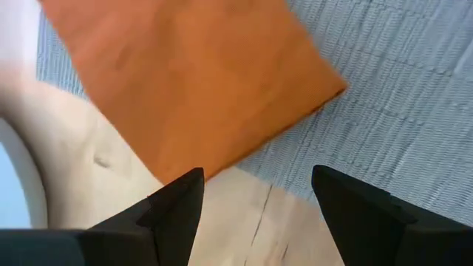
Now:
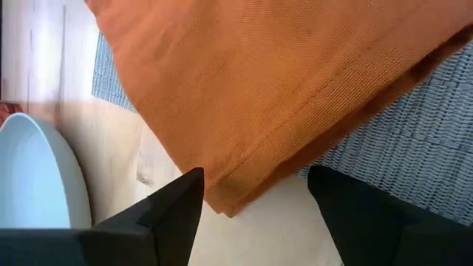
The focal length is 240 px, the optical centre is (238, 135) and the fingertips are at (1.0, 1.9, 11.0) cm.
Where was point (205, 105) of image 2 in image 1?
[165, 114]
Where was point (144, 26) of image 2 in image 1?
[101, 34]
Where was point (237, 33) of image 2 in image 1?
[192, 60]
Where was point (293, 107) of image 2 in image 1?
[234, 127]
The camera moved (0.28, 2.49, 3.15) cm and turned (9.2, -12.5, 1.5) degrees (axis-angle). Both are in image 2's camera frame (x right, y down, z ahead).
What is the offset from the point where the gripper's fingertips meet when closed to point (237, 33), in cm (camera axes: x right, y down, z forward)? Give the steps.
In image 1: (192, 60)
Lens distortion: small
Corrected for the turn = (192, 60) rotated by (-9.2, 12.5, -1.5) degrees = (244, 102)
Disparity in y = 102 − 33 = 69 px
Pixels from centre = 102 − 135 = -33 px
Depth = (focal length × move down − pixels from centre × move ahead) ÷ disparity = (240 × 2.49 − (-33) × 3.15) ÷ 69 = (597.6 − (-103.95)) ÷ 69 = 701.55 ÷ 69 = 10.2 cm
Right of the camera = (x − centre x) × depth ÷ focal length = (237 − 238) × 10.2 ÷ 240 = 0.0 cm
Down from the camera = (y − centre y) × depth ÷ focal length = (33 − 135) × 10.2 ÷ 240 = -4.3 cm
Offset = (right, down, depth) − fingertips = (0.0, -4.3, 10.2) − (1.0, 1.9, 11.0) = (-1.0, -6.2, -0.8) cm
Between the fingers? no
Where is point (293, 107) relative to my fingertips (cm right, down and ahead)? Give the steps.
In image 1: (234, 127)
Lens distortion: small
Corrected for the turn = (234, 127) rotated by (-9.2, 12.5, -1.5) degrees = (288, 165)
Disparity in y = 165 − 107 = 58 px
Pixels from centre = 165 − 135 = 30 px
Depth = (focal length × move down − pixels from centre × move ahead) ÷ disparity = (240 × 2.49 − 30 × 3.15) ÷ 58 = (597.6 − 94.5) ÷ 58 = 503.1 ÷ 58 = 8.7 cm
Right of the camera = (x − centre x) × depth ÷ focal length = (293 − 238) × 8.7 ÷ 240 = 2.0 cm
Down from the camera = (y − centre y) × depth ÷ focal length = (107 − 135) × 8.7 ÷ 240 = -1.0 cm
Offset = (right, down, depth) − fingertips = (2.0, -1.0, 8.7) − (1.0, 1.9, 11.0) = (1.0, -2.9, -2.3) cm
Between the fingers? no
